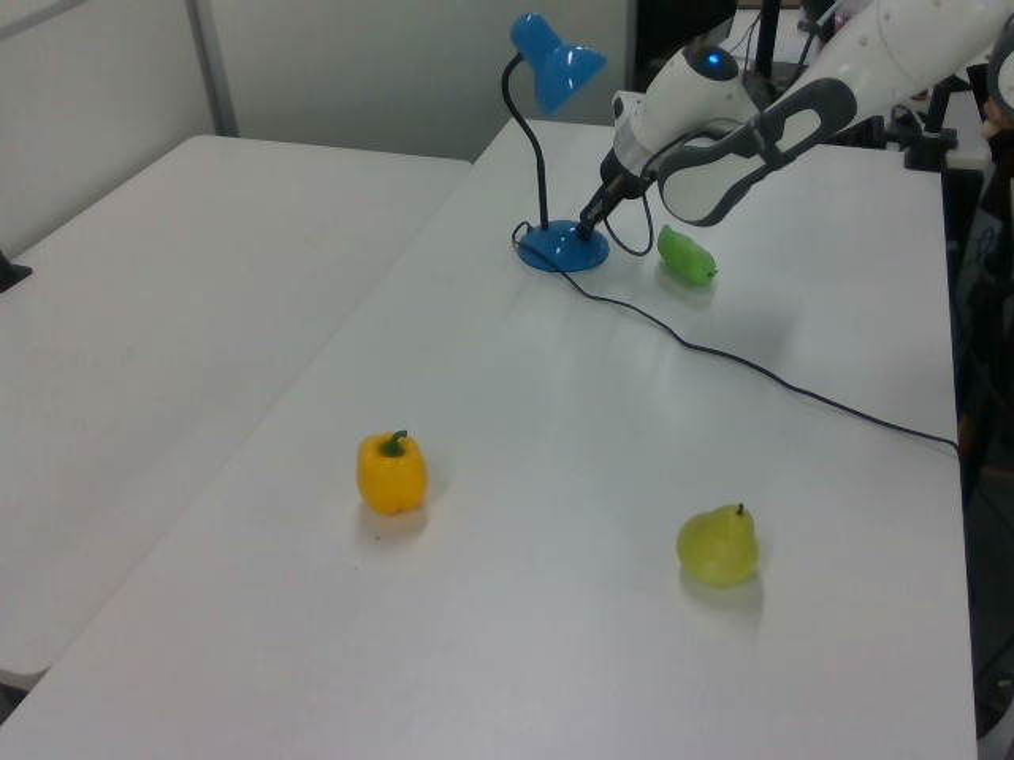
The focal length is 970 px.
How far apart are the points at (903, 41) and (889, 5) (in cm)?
4.2
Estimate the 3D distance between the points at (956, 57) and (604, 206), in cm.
50.5
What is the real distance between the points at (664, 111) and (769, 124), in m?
0.17
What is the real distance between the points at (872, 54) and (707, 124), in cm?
24.0
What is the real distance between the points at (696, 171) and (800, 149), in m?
0.12
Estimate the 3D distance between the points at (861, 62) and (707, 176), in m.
0.20
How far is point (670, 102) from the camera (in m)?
1.18
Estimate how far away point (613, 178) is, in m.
1.31
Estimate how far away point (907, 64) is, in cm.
97.8
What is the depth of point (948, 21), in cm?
93.4
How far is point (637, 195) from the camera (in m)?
1.33
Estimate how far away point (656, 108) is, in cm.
119.9
